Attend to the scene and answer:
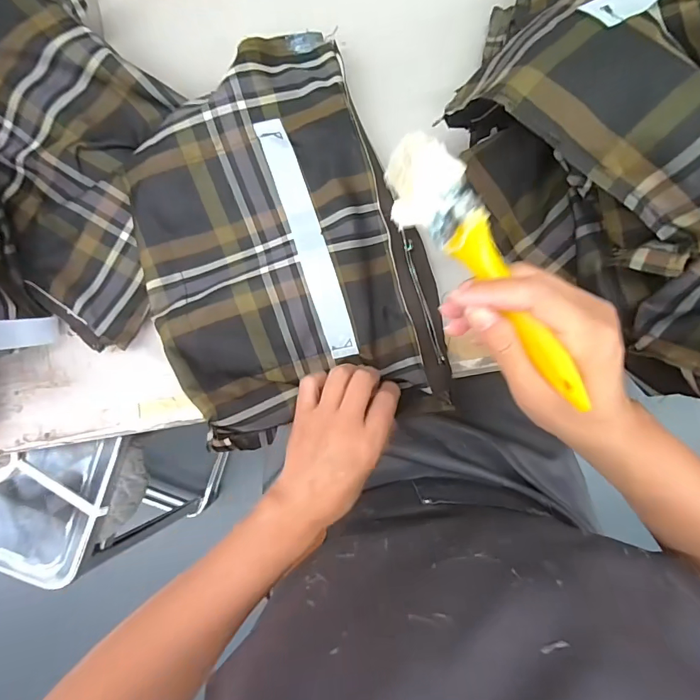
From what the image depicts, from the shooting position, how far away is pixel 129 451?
68.7cm

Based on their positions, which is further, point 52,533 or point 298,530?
point 52,533

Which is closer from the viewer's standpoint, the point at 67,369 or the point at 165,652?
the point at 165,652

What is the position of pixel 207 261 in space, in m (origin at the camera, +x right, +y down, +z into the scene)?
(-0.119, -0.074, 0.365)

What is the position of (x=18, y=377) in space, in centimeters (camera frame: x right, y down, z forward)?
(-31.3, 2.5, 41.5)

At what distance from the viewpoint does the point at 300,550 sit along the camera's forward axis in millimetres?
326

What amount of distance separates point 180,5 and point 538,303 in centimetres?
43.7

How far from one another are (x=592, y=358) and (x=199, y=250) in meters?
0.30

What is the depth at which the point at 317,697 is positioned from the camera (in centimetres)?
20.4

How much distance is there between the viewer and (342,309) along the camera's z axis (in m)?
0.36

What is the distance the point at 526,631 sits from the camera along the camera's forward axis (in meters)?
0.21

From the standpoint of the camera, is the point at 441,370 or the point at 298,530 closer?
the point at 298,530

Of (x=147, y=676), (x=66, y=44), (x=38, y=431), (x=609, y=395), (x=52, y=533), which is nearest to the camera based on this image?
(x=609, y=395)

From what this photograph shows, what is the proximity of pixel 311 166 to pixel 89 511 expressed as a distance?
608mm

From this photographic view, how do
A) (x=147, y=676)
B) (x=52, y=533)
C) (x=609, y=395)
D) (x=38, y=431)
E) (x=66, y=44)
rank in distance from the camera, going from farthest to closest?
(x=52, y=533), (x=38, y=431), (x=66, y=44), (x=147, y=676), (x=609, y=395)

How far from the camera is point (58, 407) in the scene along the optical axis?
16.26 inches

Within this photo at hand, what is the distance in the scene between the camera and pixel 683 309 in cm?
26.2

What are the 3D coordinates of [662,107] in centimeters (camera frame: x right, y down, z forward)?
(15.8, -12.2, 21.3)

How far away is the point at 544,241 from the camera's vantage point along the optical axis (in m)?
0.31

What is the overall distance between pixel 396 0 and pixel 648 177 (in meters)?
0.29

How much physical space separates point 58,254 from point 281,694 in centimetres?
37.5

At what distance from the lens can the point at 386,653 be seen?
0.21 meters

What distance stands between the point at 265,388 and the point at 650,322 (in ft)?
0.90
